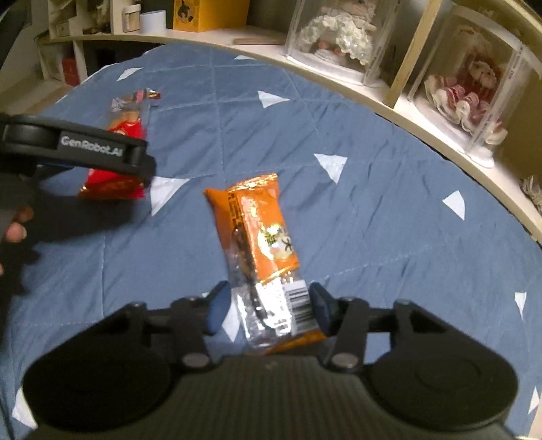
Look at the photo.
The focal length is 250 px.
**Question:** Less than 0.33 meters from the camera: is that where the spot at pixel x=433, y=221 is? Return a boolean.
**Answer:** true

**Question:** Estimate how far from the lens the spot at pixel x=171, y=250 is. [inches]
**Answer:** 6.9 inches

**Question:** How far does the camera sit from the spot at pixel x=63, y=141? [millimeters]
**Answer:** 104 millimeters

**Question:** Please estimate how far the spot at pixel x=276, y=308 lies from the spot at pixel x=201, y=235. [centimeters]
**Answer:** 8.0 centimeters

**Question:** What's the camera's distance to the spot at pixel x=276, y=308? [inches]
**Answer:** 5.6 inches

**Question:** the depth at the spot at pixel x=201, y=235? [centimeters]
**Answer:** 18.3 centimeters

